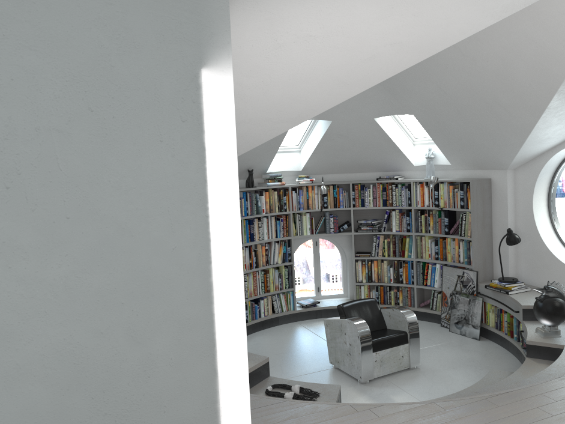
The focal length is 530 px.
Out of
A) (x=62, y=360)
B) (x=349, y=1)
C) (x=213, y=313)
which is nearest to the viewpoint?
(x=62, y=360)

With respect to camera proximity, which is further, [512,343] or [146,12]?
[512,343]

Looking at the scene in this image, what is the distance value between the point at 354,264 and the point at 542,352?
322 centimetres

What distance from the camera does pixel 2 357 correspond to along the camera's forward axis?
7.60 ft

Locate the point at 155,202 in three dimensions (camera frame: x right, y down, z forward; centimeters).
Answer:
(-60, -4, 252)

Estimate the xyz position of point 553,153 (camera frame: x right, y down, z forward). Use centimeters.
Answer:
(323, -70, 627)

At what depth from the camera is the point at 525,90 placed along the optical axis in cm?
490

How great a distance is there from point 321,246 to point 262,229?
27.5 metres

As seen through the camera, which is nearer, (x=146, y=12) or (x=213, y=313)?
(x=146, y=12)

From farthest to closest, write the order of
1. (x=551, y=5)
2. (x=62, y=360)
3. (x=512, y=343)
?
(x=512, y=343) > (x=551, y=5) > (x=62, y=360)

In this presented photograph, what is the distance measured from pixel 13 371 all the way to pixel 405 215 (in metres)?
6.26

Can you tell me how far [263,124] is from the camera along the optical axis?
4.13 meters

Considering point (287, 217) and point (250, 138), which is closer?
point (250, 138)

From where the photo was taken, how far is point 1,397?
2.33 meters

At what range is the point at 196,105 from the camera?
2.55 meters

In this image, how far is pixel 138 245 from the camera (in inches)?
98.4

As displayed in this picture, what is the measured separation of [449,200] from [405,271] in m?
1.28

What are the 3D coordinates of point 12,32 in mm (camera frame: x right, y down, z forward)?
(-1139, -758, 2228)

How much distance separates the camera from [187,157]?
2.56m

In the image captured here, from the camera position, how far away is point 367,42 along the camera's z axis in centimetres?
331

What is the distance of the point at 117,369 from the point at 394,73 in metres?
2.64

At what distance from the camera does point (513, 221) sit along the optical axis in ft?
22.6

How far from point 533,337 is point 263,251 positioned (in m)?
3.70
